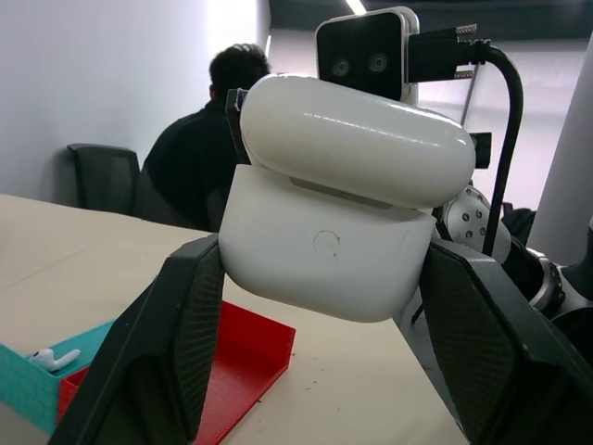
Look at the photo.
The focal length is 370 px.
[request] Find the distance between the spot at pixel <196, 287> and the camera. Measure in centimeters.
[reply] Approximately 7.3 centimetres.
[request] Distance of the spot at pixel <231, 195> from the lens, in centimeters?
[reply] The camera is 9.2 centimetres from the spot at pixel <231, 195>.
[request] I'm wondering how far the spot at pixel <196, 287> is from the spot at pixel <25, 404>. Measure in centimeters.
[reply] They're about 24.4 centimetres apart.
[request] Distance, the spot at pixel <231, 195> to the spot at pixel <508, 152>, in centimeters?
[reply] Around 14.1 centimetres, point to point.
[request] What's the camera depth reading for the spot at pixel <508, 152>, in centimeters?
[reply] I'd estimate 17.0 centimetres.
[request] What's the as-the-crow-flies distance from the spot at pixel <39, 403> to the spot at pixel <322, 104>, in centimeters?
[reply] I'd say 26.0 centimetres.
